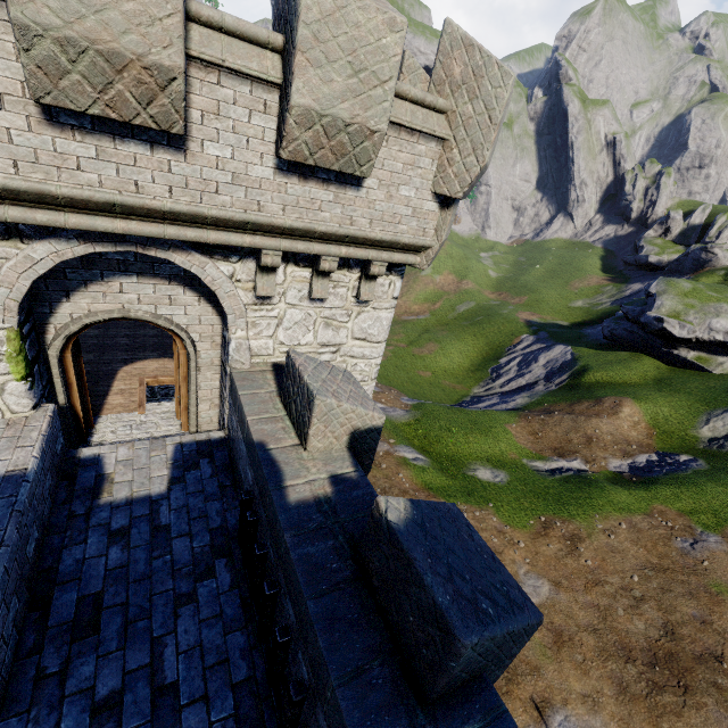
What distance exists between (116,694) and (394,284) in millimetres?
7148

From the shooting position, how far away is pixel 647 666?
1443 centimetres

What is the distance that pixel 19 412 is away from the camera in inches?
216

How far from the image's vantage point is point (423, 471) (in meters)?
23.0

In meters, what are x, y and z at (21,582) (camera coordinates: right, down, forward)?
(-3.95, 2.52, 4.20)

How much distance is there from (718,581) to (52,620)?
25.1m

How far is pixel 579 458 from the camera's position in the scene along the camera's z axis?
26.4m

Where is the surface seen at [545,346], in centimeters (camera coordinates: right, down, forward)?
(2226, -216, 4466)

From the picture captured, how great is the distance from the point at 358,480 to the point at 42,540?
14.4ft

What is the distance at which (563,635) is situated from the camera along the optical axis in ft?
50.9

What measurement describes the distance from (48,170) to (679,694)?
2309 cm

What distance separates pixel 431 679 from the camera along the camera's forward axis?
284cm

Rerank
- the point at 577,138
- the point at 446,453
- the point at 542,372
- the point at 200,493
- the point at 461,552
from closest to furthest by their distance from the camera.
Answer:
the point at 461,552
the point at 200,493
the point at 446,453
the point at 542,372
the point at 577,138

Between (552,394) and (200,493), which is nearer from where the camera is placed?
(200,493)

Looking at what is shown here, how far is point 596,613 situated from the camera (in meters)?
16.2

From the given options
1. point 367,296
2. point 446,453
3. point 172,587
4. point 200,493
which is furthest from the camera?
point 446,453

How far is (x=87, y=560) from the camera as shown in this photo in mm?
4941

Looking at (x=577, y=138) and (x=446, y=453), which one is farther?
(x=577, y=138)

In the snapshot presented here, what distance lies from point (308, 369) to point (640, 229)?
88013mm

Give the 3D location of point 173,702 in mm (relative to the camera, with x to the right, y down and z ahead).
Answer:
(-2050, 3641, 3916)

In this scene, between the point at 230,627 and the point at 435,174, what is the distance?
7.34 metres

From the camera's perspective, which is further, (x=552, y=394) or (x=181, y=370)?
(x=552, y=394)

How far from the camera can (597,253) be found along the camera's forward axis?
7012cm
